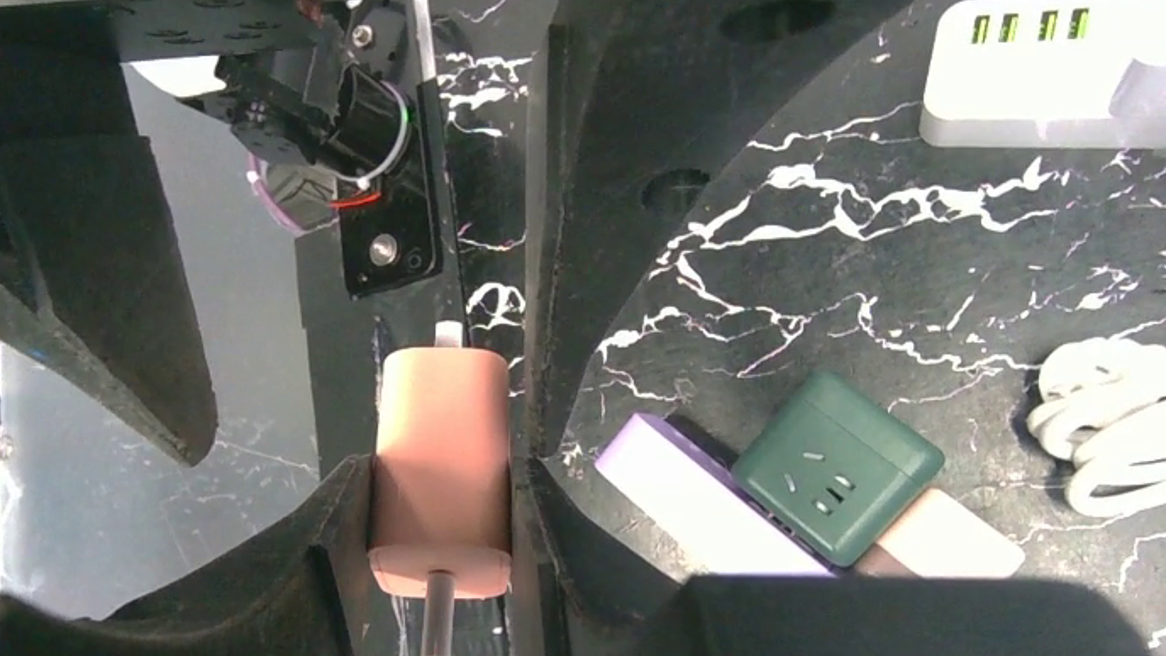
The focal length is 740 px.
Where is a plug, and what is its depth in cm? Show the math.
Pixel: (836, 466)
Endpoints: (788, 525), (885, 410)
Size in pixels = √((885 - 788)² + (525 - 410)²) = 150 px
True size ≈ 5.6 cm
Distance = focal length × true size / size in pixels = 740 × 5.6 / 150 = 27.6 cm
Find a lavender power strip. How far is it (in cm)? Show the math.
Pixel: (656, 466)
Endpoints: (683, 547), (737, 489)
Size in pixels = √((737 - 683)² + (547 - 489)²) = 79 px
True size ≈ 3.3 cm
Distance = focal length × true size / size in pixels = 740 × 3.3 / 79 = 30.9 cm
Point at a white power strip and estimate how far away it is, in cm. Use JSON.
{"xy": [1065, 66], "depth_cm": 27.6}
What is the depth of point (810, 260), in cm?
34.3
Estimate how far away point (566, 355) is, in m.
0.120
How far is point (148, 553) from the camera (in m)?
0.553
